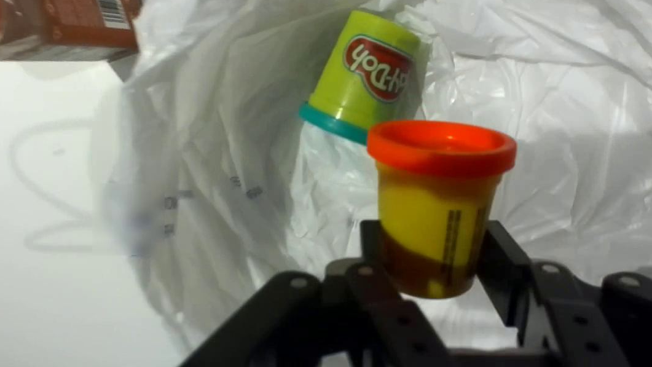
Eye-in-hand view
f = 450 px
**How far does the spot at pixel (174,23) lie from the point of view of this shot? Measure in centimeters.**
16.3

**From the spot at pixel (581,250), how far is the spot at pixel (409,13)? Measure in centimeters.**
15.2

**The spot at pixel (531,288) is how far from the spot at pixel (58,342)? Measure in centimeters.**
40.1

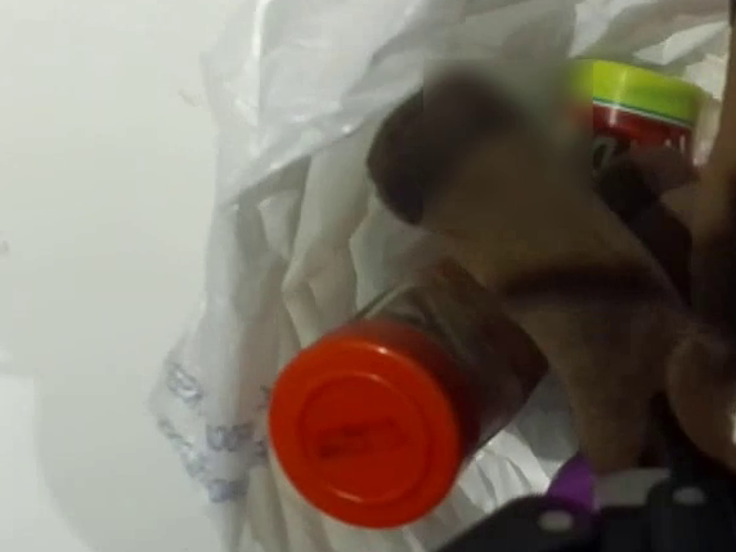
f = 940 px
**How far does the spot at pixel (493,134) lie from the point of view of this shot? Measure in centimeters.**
16.1

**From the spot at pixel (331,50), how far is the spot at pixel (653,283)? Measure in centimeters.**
8.1

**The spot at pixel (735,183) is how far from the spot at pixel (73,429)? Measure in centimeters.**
30.1

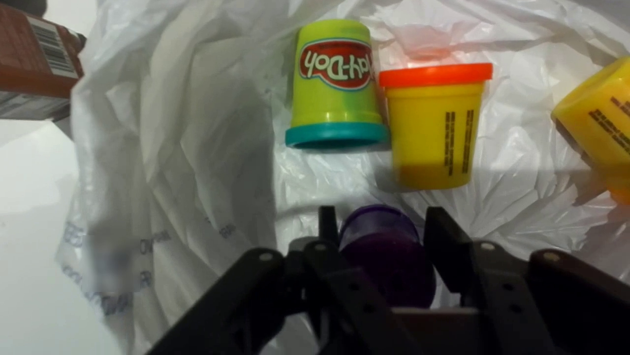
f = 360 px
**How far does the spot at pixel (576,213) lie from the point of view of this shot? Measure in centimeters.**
19.6

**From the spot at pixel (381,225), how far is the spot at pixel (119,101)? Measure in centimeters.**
11.4

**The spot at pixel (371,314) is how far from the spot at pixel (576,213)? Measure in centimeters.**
16.8

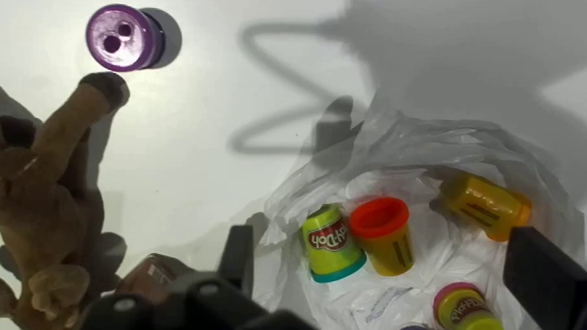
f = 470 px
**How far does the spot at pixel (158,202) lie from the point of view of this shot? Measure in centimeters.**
40.9

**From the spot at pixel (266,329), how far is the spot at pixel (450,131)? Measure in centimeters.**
28.2

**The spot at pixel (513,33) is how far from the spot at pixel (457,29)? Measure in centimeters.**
5.0

